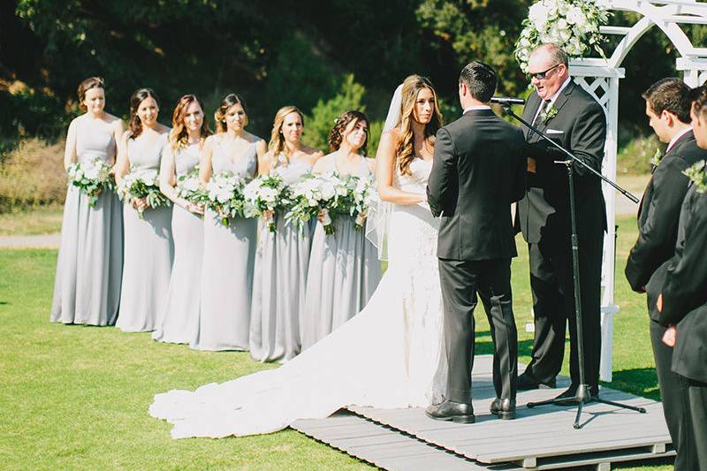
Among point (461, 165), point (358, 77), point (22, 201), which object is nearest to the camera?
point (461, 165)

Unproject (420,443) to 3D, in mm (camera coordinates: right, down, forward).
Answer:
(450, 1400, 6980)

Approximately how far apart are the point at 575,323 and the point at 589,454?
157 cm

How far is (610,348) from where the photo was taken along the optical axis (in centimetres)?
912

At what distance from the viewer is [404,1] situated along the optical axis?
33.3 metres

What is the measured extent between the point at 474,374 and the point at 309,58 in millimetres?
22971

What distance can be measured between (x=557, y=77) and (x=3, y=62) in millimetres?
24386

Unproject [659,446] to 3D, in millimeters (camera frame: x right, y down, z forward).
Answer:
(2002, 1381, 6770)

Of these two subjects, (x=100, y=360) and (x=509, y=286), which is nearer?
(x=509, y=286)

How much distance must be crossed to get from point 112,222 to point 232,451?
5.51 meters

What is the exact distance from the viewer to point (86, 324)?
11.8 metres

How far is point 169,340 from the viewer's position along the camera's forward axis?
10906mm

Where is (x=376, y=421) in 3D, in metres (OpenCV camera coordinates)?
(0.17, 1.33, 7.43)

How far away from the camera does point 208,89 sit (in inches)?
1277

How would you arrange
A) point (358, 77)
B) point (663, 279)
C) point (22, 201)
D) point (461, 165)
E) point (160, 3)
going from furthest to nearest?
point (358, 77), point (160, 3), point (22, 201), point (461, 165), point (663, 279)

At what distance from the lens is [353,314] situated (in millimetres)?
9734

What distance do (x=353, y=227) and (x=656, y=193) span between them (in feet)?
15.2

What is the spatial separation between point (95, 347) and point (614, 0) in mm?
6056

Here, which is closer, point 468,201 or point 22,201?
point 468,201

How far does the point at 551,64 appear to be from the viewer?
7.78 metres

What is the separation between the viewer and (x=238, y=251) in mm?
10398

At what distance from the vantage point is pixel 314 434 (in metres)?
7.28

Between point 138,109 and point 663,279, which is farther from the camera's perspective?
point 138,109
